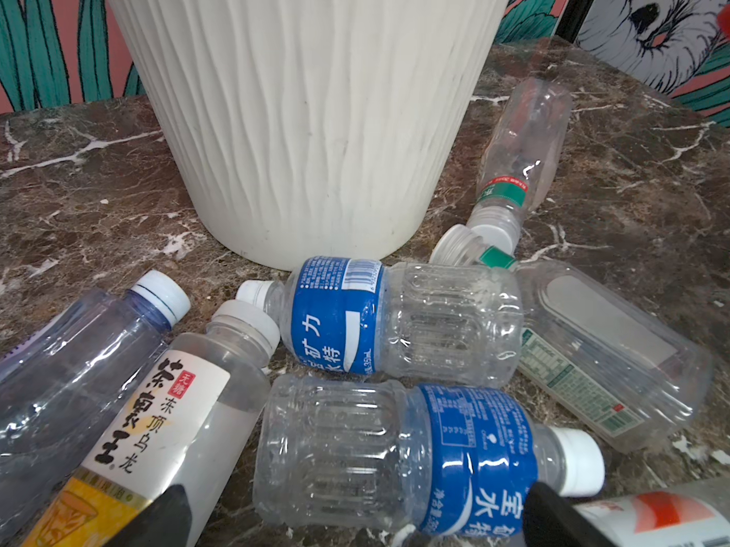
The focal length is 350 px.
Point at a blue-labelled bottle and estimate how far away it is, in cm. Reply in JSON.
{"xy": [386, 456], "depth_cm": 14.6}
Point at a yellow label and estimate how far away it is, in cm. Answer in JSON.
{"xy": [94, 506], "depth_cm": 12.9}
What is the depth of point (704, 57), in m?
0.53
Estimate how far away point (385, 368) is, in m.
0.19
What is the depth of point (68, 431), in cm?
16.5
